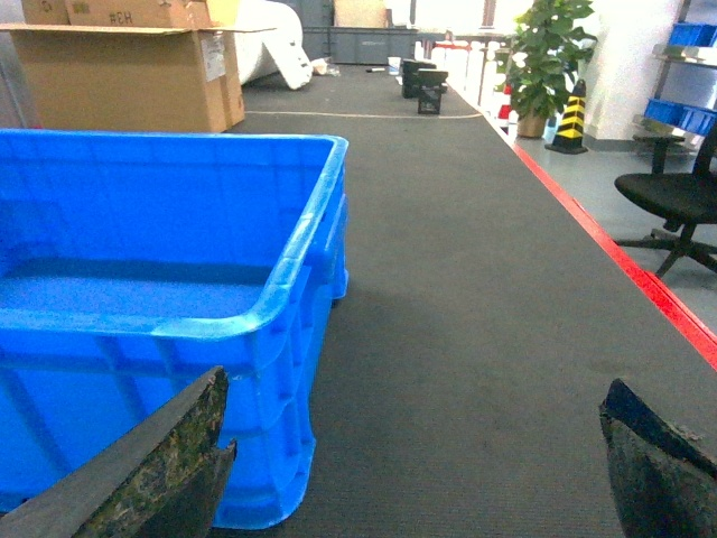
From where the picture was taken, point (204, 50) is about one hundred six centimetres away.
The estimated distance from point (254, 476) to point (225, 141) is thirty-three centimetres.
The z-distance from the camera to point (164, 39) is one hundred one centimetres.
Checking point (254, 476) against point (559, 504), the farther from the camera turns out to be point (559, 504).
